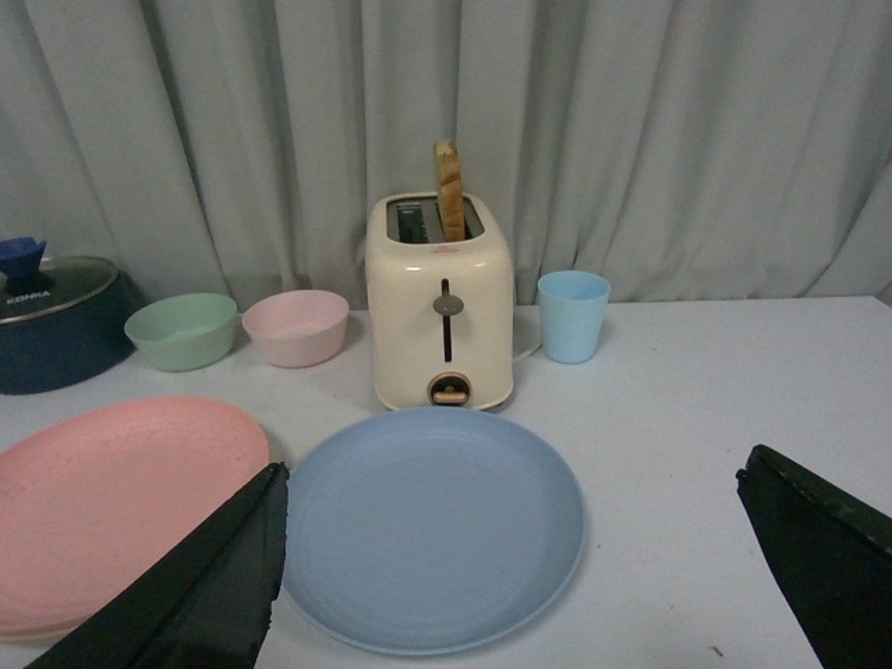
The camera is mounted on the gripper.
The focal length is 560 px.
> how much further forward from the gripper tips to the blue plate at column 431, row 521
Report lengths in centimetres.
21.8
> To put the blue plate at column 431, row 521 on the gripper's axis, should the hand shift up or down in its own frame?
down
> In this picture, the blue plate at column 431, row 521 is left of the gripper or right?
left
